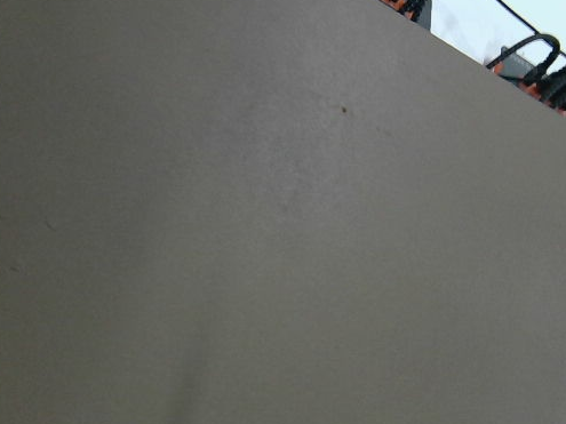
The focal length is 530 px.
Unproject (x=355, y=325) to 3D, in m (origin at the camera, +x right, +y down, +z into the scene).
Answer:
(0.037, 0.058, 0.273)

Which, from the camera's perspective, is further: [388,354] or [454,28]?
[454,28]

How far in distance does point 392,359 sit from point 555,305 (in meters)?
0.126

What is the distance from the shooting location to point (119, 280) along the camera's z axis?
0.765ft

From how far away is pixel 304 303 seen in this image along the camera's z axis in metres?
0.265

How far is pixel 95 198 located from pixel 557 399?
0.287 meters

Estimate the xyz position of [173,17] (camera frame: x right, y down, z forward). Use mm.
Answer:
(-54, -96, 262)

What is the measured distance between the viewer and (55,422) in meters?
0.215

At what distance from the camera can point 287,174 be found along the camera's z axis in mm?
272

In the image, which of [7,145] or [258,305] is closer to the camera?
[7,145]

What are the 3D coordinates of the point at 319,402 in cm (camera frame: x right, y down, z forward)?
(1.8, 9.2, 25.9)

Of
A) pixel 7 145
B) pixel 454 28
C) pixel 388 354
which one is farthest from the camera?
pixel 454 28

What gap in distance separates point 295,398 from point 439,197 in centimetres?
14.0

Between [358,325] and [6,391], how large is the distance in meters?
0.158

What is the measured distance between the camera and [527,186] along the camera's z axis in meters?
0.337

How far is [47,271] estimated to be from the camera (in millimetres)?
223

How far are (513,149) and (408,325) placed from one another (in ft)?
0.467

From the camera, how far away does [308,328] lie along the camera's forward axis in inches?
10.36

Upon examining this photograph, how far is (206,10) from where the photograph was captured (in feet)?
0.883

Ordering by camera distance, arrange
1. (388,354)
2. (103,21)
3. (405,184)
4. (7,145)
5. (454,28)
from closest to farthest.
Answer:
(7,145)
(103,21)
(388,354)
(405,184)
(454,28)

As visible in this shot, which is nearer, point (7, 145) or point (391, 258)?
point (7, 145)

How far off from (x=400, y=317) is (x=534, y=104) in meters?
0.185

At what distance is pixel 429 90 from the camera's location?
12.55 inches
